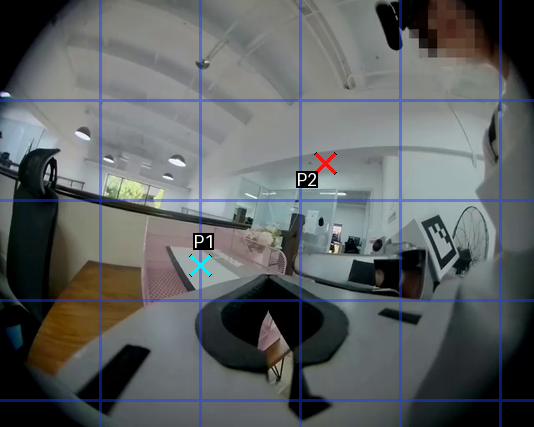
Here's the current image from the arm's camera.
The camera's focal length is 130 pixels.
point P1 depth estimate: 0.20 metres.
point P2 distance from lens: 3.17 metres.
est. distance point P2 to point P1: 3.73 metres.
